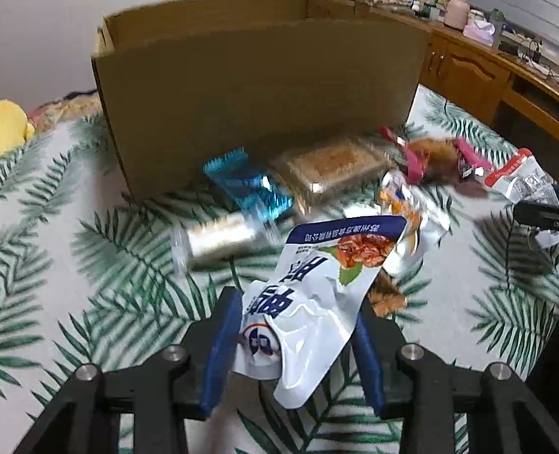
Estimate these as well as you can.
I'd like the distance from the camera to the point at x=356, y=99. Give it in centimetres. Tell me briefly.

Its depth is about 25.7cm.

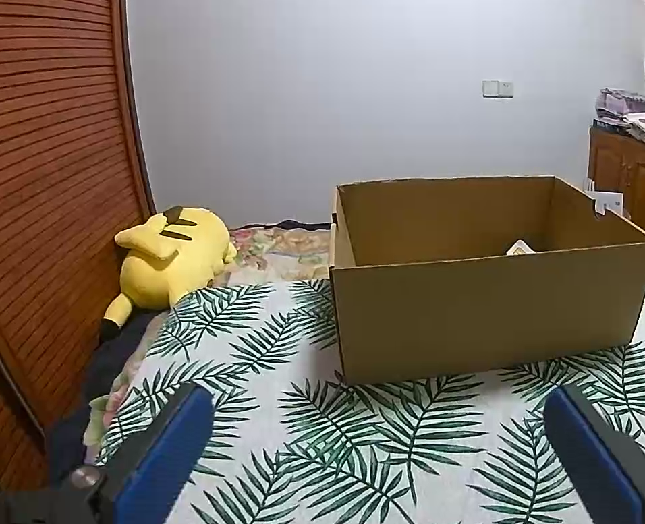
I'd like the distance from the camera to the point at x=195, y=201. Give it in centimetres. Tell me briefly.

Its depth is about 224.2cm.

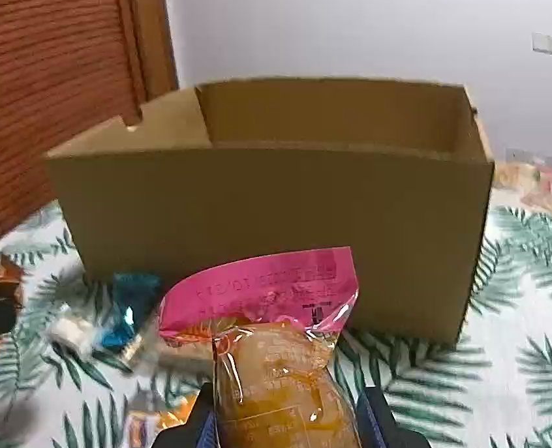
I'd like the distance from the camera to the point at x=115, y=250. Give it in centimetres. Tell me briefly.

Its depth is about 29.7cm.

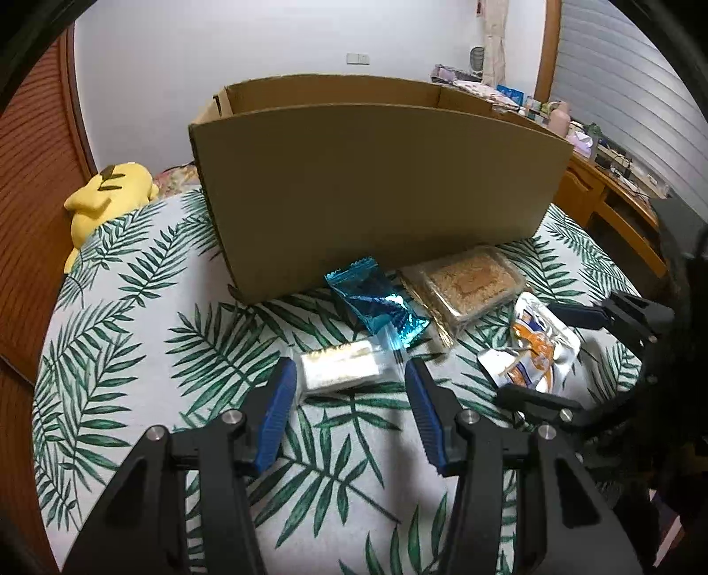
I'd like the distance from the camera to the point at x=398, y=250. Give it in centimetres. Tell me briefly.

Its depth is about 18.8cm.

